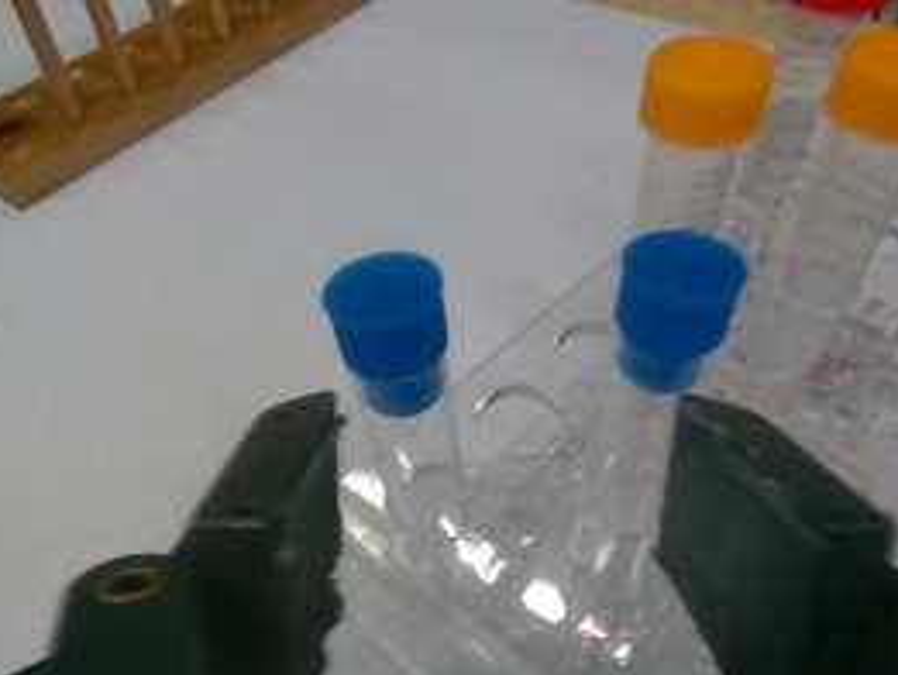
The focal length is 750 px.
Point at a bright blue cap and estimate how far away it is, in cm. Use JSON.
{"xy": [679, 284], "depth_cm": 9.6}
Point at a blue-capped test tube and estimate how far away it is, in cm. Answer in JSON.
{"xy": [383, 294], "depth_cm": 9.7}
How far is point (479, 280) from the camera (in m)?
0.275
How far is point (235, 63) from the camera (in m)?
0.376
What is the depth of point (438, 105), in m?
0.356
